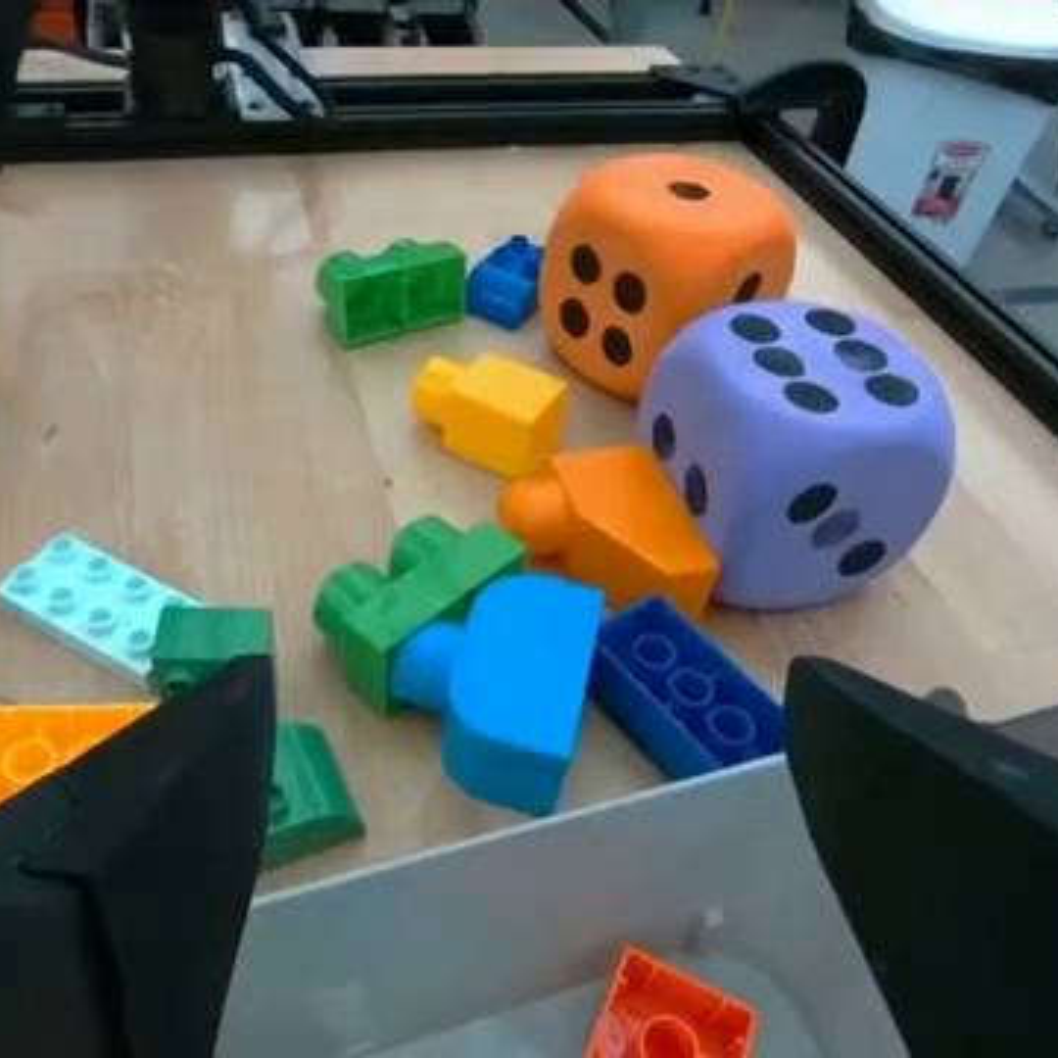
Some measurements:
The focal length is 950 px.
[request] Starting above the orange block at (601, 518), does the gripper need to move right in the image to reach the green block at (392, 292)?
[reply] No.
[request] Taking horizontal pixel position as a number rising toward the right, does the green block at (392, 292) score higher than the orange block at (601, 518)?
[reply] No.
